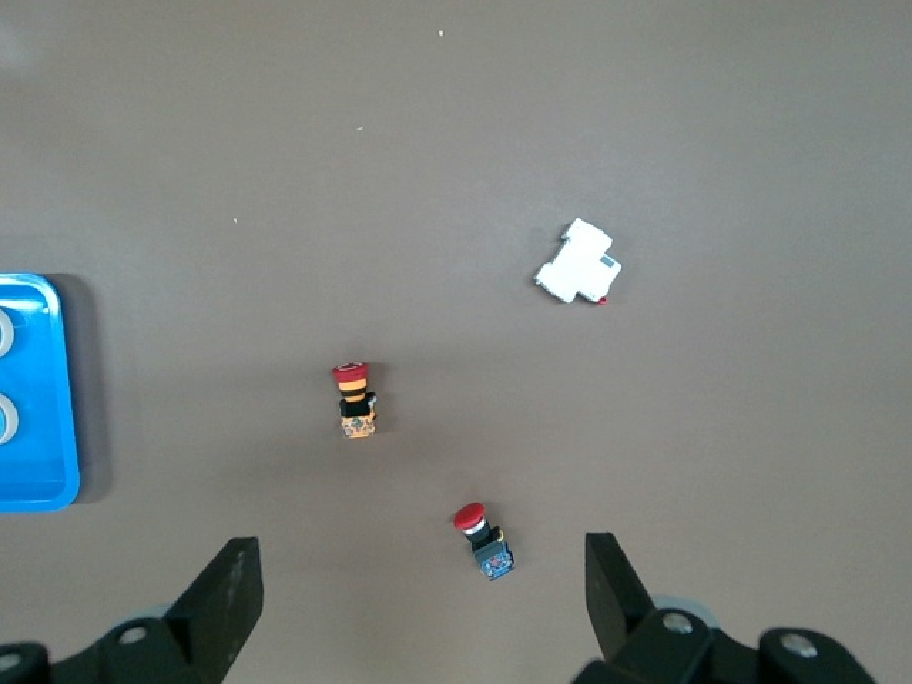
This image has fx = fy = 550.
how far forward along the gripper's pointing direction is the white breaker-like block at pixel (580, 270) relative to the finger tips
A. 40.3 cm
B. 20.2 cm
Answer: A
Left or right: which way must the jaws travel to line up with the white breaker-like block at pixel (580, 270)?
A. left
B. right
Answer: B
